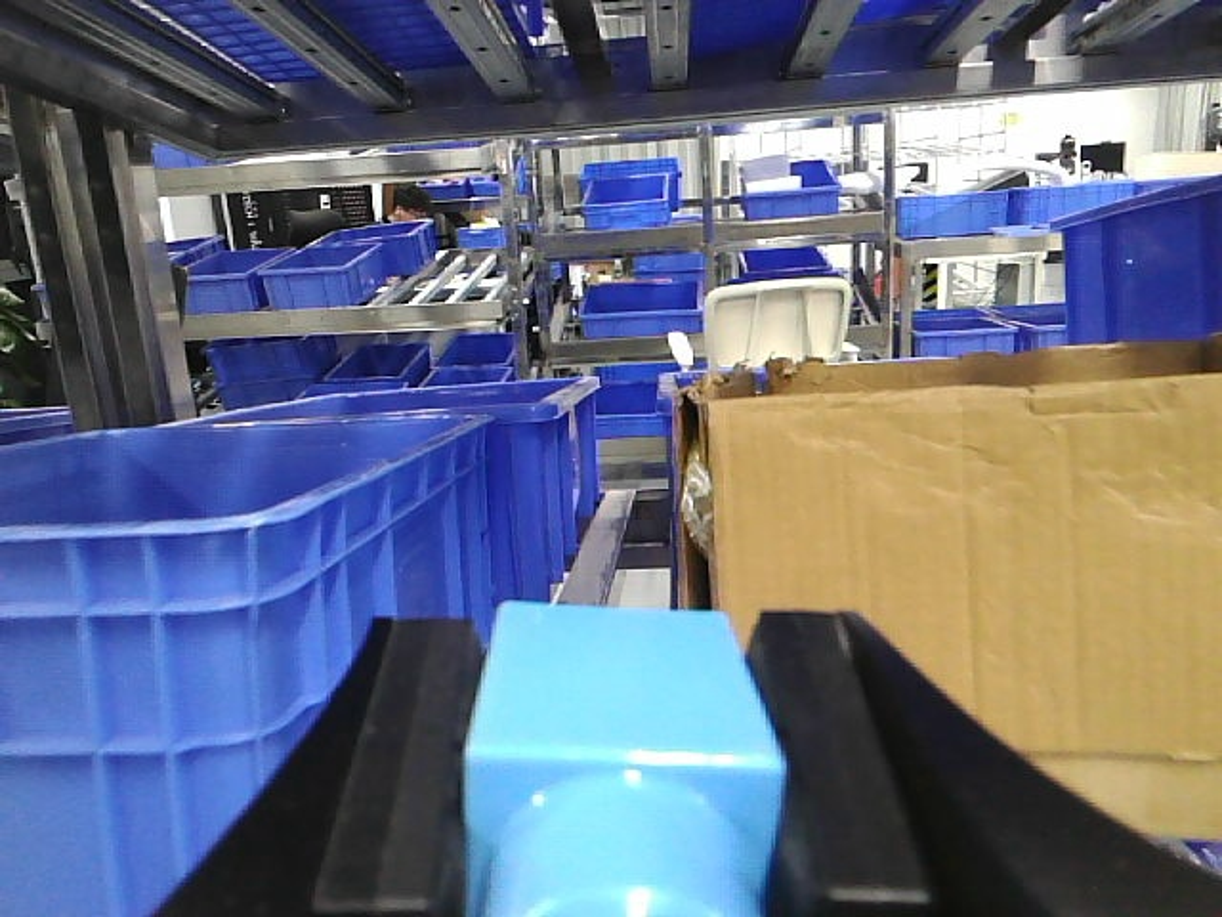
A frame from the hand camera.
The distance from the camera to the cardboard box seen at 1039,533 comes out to 39 centimetres.
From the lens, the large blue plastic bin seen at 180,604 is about 32 centimetres away.
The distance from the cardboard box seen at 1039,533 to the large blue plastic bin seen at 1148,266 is 63 centimetres.
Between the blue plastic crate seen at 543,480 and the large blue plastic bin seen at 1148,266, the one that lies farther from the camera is the large blue plastic bin.
